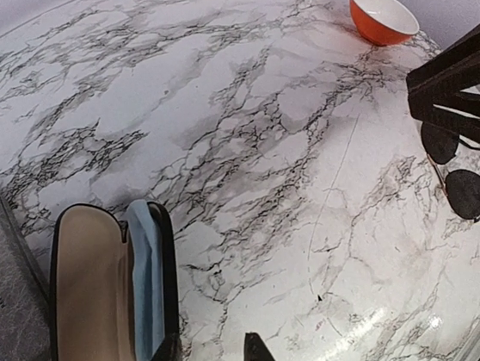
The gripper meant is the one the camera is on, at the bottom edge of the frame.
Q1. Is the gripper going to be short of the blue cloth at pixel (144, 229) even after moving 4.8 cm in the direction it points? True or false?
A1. true

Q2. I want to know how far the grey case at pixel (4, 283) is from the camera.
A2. 18.5 cm

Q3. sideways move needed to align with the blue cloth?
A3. left: 4.8 cm

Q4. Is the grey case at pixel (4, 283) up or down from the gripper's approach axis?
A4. down

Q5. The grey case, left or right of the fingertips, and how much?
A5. left: 16.5 cm

